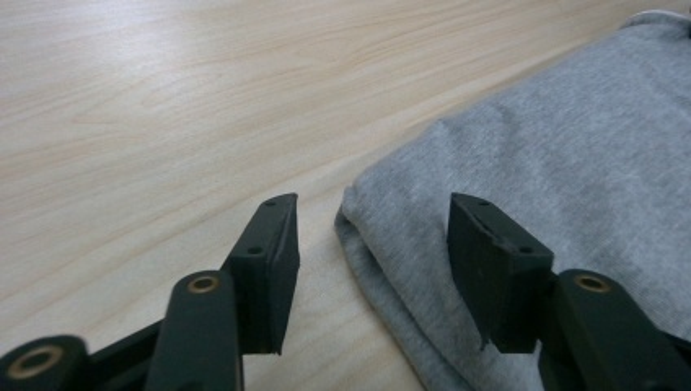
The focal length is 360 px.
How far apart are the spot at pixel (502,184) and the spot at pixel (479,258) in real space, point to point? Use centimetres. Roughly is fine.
roughly 4 cm
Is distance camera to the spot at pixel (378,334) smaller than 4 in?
no
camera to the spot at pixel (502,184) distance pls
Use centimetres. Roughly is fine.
roughly 12 cm
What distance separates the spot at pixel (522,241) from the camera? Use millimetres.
roughly 72 mm
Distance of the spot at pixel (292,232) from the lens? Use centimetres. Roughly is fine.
roughly 10 cm
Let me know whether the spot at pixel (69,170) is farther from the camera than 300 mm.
no
